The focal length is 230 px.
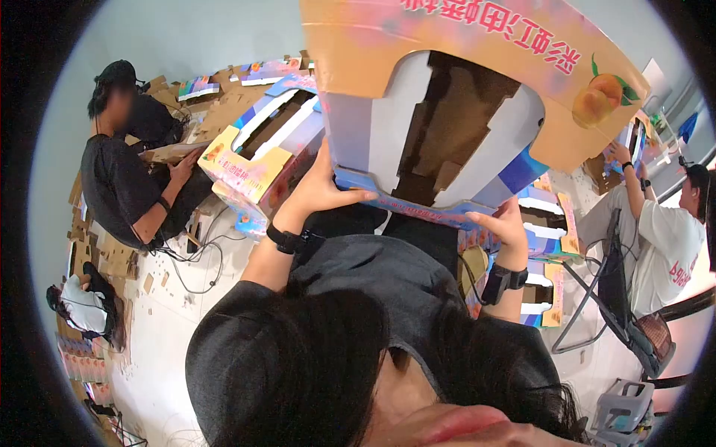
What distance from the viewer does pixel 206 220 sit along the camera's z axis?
92.8cm

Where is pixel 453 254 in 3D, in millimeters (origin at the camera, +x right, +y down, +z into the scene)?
(168, 72, 478)

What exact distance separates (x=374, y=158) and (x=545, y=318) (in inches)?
32.28

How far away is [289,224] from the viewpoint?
342 mm

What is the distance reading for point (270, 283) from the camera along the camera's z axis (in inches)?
13.24

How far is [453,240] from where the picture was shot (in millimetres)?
481

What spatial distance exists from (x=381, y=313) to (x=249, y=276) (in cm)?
23.1

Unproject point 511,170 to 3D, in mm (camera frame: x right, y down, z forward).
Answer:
(144, -54, 209)

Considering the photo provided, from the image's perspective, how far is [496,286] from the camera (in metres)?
0.32

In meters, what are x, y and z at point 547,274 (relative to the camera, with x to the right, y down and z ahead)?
(0.646, 0.199, 0.667)

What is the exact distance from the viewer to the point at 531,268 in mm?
679

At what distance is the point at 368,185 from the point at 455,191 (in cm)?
12.6

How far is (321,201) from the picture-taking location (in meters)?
0.35

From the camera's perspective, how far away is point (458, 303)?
1.390 feet

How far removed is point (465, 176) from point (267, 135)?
53.9 centimetres

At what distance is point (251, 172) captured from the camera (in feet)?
1.38

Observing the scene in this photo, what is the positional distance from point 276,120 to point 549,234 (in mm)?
950
